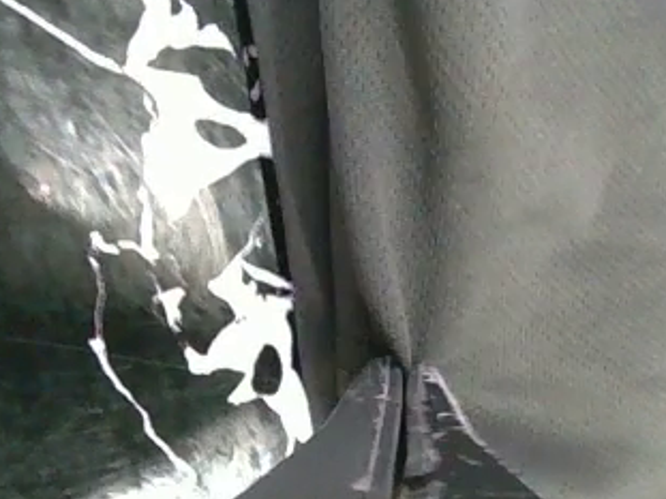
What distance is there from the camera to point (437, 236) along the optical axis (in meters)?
0.14

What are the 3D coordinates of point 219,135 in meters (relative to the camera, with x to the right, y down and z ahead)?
(-0.018, -0.018, 0.139)

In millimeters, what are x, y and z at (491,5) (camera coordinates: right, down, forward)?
(26, -40, 137)

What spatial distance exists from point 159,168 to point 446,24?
2.02 inches

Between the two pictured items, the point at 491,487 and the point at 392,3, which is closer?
the point at 491,487

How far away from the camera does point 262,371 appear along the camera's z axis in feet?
0.49

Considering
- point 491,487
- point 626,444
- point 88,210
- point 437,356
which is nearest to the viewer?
point 491,487

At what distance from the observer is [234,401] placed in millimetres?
149

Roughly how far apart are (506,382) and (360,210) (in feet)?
0.17

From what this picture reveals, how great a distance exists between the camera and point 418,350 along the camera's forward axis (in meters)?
0.15

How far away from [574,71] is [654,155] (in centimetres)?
3.0

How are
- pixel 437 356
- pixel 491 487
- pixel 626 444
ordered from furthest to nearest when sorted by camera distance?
pixel 626 444 > pixel 437 356 > pixel 491 487

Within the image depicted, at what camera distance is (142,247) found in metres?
0.14

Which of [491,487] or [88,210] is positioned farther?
[88,210]

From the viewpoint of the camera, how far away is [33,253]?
128 millimetres

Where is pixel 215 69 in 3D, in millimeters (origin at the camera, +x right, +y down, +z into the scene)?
(-18, -29, 137)

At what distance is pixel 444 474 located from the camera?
9.2 cm

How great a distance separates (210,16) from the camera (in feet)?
0.44

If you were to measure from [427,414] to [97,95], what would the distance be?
6.7 cm

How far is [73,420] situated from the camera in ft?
0.44

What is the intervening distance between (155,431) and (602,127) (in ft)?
0.33

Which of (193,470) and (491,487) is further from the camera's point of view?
(193,470)
